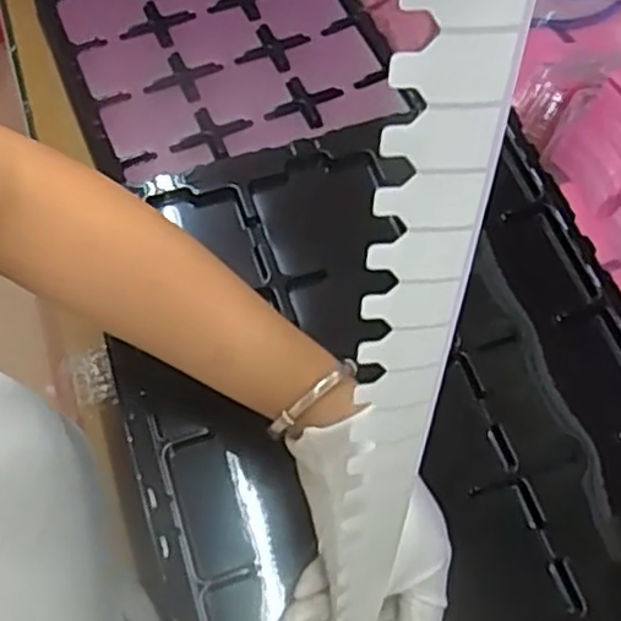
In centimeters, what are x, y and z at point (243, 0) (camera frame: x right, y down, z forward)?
(-7.7, -35.1, 82.7)

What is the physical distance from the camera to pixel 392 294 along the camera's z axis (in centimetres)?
33.9

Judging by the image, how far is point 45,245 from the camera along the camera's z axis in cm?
39.5

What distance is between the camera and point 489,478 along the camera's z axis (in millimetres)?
495

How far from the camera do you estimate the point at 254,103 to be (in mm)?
772

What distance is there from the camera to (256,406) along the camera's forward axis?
0.435 metres

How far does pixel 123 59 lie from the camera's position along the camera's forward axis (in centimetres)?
78.7

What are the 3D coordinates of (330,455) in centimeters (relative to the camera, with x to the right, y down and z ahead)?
(0.8, 6.8, 39.5)

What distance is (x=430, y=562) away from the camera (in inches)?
16.08

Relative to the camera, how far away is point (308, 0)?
83.2 centimetres

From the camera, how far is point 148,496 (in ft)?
1.547

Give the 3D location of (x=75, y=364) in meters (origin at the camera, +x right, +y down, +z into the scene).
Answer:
(-0.206, 0.043, 0.669)
